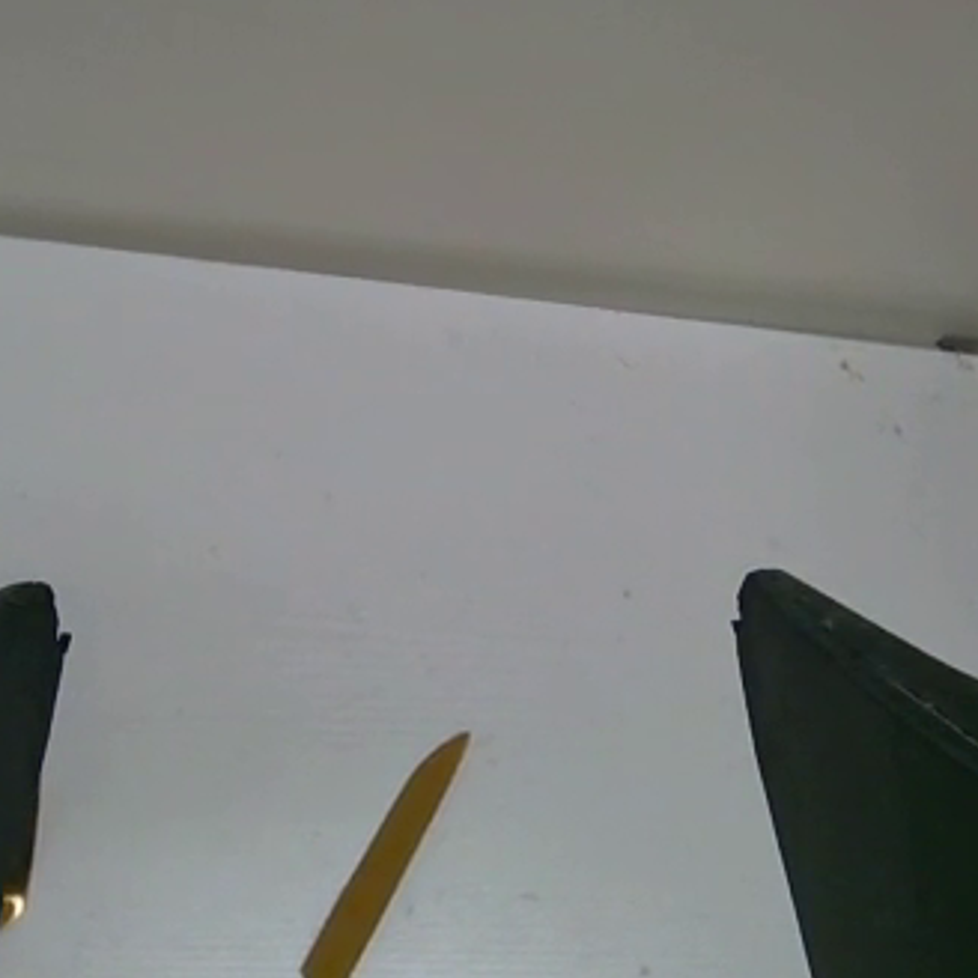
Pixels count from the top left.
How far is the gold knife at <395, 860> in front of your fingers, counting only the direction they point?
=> Close to 7.2 cm.
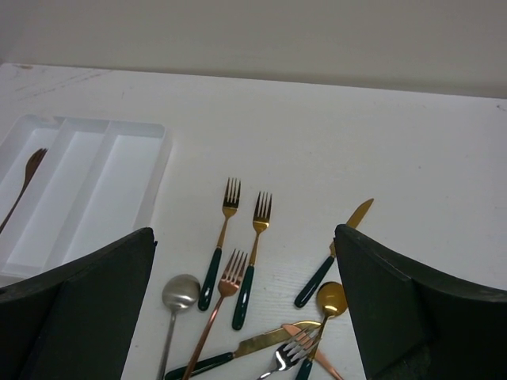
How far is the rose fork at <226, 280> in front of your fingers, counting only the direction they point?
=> Close to 9.5 cm.
